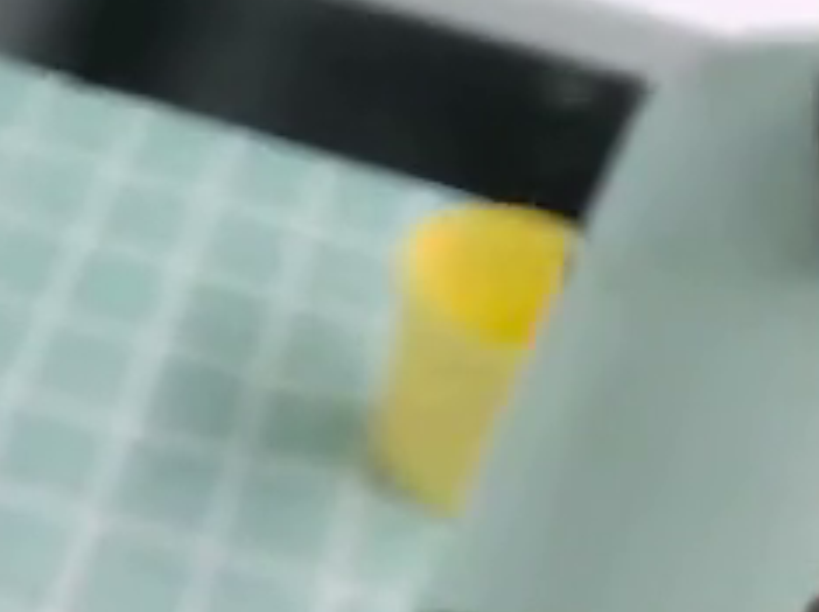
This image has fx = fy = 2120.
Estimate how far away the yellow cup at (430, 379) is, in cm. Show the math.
Actual size ≈ 9.9 cm
Edge pixels: (388, 477), (507, 204)
Apparent size = √((507 − 388)² + (477 − 204)²) = 298 px
Distance from the camera = focal length × actual size ÷ apparent size = 2120 × 9.9 ÷ 298 = 70.4 cm
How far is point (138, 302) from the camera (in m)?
0.764
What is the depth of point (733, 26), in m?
1.000
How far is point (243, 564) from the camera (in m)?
0.668
